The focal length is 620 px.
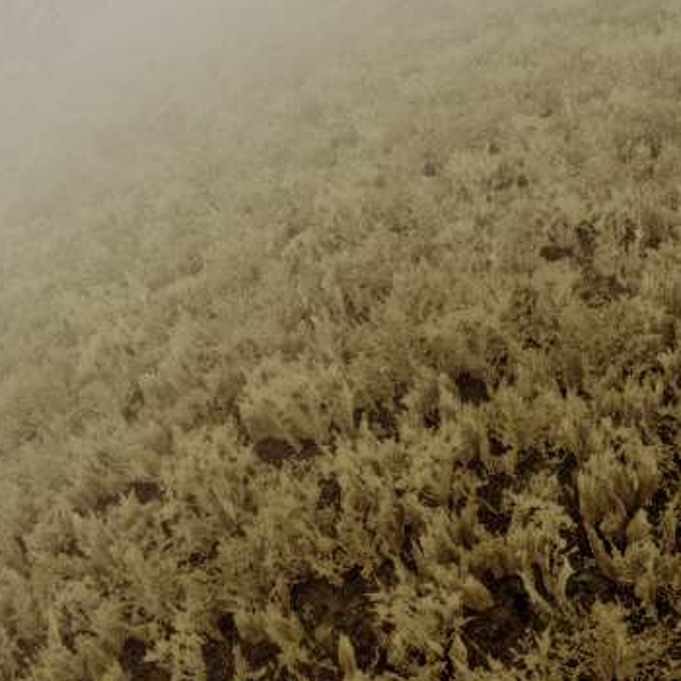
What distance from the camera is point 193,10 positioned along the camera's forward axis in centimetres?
2470

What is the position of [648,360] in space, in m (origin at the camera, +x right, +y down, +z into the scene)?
(1.96, 0.08, 4.37)

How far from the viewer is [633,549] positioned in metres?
3.30

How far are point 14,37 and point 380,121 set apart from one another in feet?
69.2

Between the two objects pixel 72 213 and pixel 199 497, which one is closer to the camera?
pixel 199 497

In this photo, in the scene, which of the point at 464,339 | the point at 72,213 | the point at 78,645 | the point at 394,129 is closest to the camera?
the point at 78,645

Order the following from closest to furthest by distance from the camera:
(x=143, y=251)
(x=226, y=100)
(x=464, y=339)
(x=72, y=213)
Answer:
(x=464, y=339) < (x=143, y=251) < (x=72, y=213) < (x=226, y=100)

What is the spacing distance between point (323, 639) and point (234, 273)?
346 centimetres

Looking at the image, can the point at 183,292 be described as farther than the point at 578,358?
Yes

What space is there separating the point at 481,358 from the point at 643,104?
3.38 meters

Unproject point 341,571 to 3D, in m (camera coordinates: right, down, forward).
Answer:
(-0.02, 1.28, 3.84)

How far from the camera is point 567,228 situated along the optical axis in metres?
5.50

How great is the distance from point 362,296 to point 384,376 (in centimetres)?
131

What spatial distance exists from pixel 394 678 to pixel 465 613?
0.62 metres

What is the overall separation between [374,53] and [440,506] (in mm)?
8619

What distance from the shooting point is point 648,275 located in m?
4.42

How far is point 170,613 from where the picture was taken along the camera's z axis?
3739mm

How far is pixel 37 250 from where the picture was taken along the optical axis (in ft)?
28.4

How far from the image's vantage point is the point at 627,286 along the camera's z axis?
16.4 feet

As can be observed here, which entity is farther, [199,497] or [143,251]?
[143,251]

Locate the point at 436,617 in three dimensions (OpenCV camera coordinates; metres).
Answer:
(0.45, 1.34, 3.44)

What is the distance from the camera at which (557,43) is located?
8.08m

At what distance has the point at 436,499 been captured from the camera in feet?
13.2
